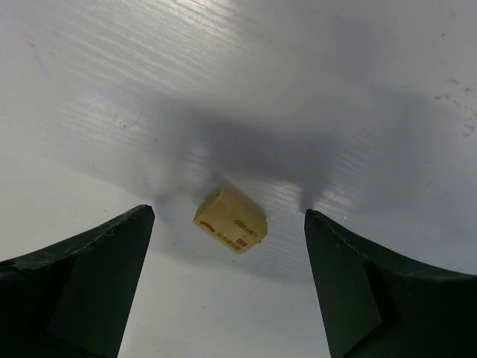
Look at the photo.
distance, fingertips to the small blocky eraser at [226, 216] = 5 mm
